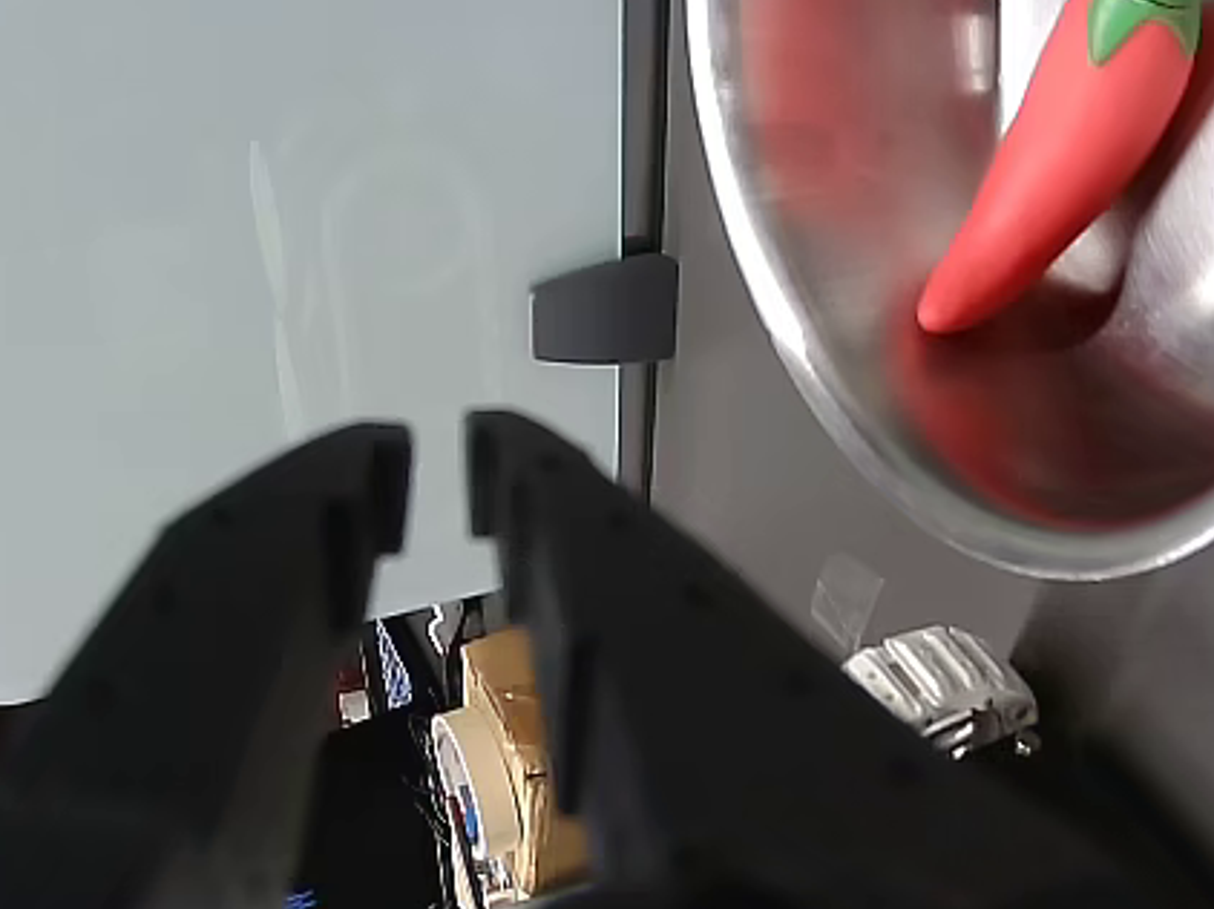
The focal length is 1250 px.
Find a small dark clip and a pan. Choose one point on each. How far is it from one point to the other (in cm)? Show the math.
Small dark clip: at (602, 306), depth ≈ 56.9 cm
Pan: at (789, 274), depth ≈ 31.6 cm
Offset across the image ≈ 5.2 cm
Depth offset = 56.9 - 31.6 = 25.3 cm
Total distance = √(offset across the image² + depth offset²) = √(5.2² + 25.3²) = 25.8 cm
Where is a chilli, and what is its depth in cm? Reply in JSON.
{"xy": [1068, 116], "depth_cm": 26.6}
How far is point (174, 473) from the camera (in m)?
0.553
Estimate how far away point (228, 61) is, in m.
0.466
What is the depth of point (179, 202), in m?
0.491
